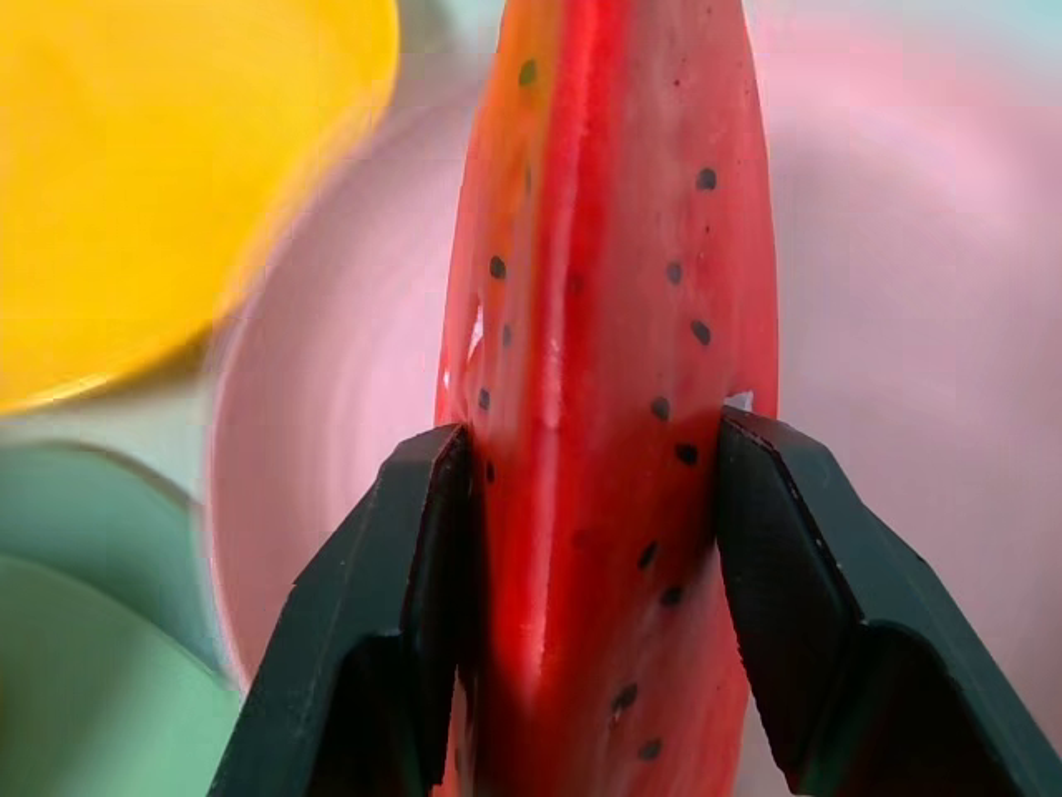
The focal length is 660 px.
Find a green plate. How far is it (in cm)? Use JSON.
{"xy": [87, 513], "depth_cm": 16.5}
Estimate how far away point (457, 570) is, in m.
0.080
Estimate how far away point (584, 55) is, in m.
0.074
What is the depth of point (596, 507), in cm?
7.1
